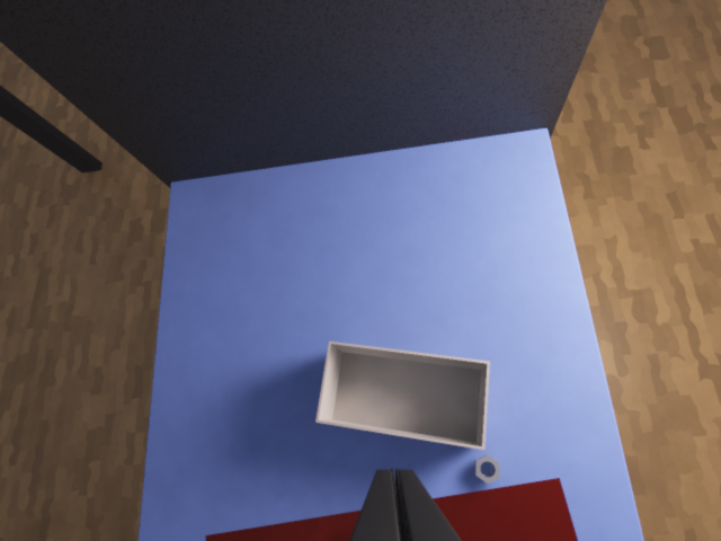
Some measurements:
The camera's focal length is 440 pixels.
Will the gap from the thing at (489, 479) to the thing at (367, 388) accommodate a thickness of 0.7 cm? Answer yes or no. Yes.
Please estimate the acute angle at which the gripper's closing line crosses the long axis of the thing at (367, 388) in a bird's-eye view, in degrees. Approximately 9°.
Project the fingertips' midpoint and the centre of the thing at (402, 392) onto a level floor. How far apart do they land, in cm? Approximately 5.0 cm.
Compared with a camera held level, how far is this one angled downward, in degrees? Approximately 69°.
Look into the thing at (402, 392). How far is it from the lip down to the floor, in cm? Approximately 6.8 cm.
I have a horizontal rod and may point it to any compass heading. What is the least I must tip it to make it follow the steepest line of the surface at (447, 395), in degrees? Approximately 0°.
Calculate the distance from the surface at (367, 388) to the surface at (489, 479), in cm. Approximately 16.9 cm.
